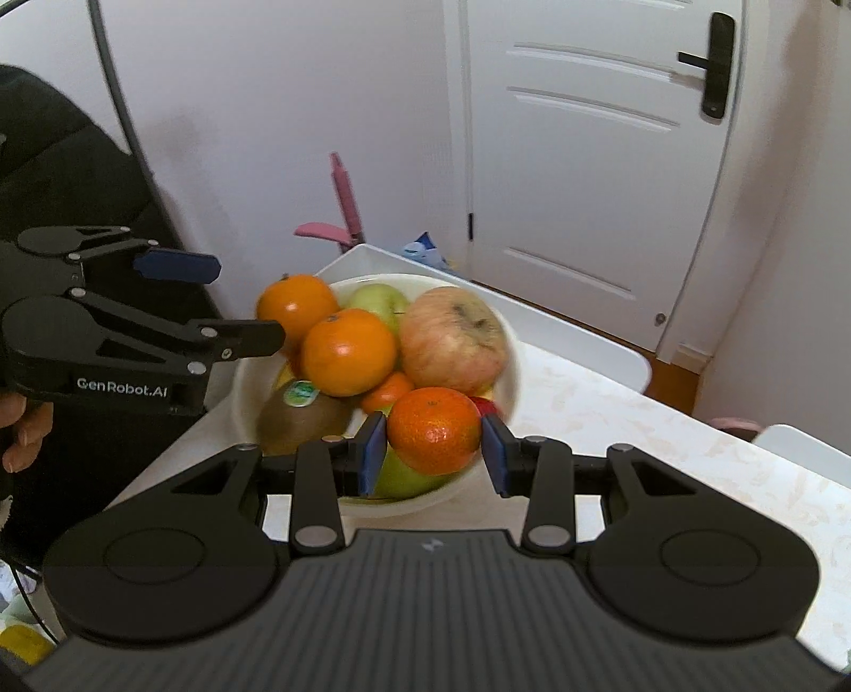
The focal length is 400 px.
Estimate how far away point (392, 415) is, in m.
0.14
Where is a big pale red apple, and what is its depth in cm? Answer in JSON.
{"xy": [452, 338], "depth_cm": 22.8}
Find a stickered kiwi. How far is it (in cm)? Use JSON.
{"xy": [301, 415], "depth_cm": 22.4}
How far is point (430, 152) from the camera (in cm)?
114.0
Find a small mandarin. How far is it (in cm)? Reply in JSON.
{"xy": [434, 429], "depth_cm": 12.9}
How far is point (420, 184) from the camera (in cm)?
117.3
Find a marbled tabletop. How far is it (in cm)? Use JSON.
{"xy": [665, 426], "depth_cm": 24.3}
